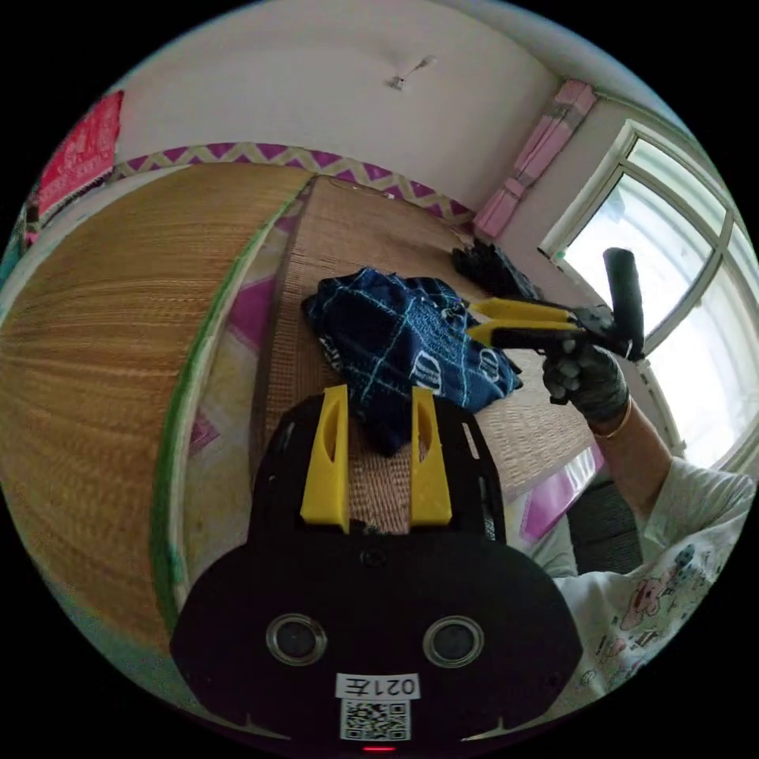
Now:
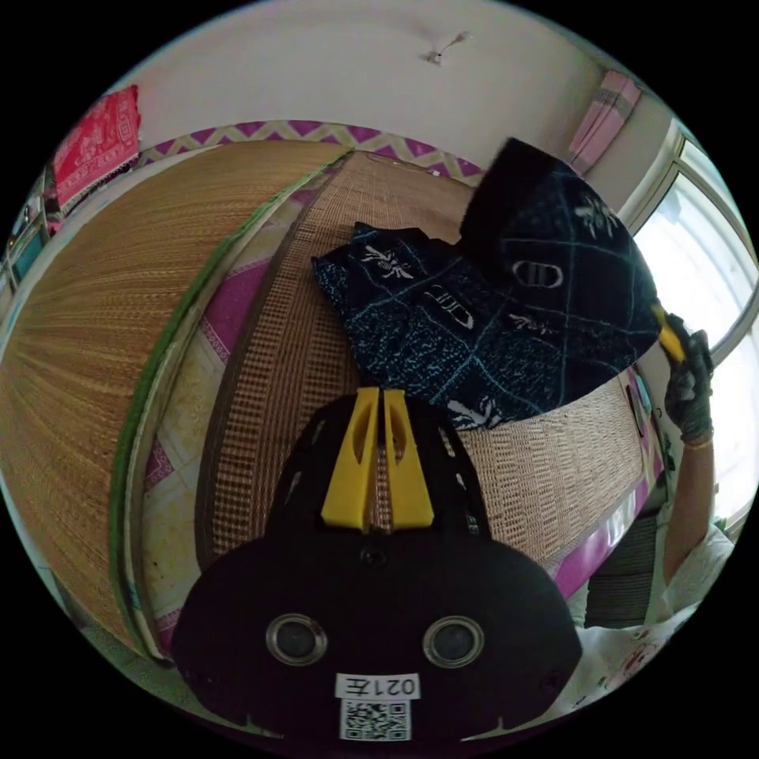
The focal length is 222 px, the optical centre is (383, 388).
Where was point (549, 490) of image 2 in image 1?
[504, 437]
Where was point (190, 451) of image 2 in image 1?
[234, 416]
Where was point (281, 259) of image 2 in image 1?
[284, 277]
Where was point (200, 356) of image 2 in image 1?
[231, 348]
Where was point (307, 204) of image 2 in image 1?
[292, 230]
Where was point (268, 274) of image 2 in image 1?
[275, 289]
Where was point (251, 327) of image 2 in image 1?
[272, 327]
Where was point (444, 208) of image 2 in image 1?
[400, 231]
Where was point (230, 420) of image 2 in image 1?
[270, 389]
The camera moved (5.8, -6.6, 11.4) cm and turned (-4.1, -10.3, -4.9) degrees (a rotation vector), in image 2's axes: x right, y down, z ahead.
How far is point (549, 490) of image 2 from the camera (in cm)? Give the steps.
In image 1: (504, 437)
Lens distortion: too large to triangulate
Depth ≈ 28.5 cm
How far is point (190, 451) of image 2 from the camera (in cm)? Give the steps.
In image 1: (234, 416)
Lens distortion: too large to triangulate
Depth ≈ 18.5 cm
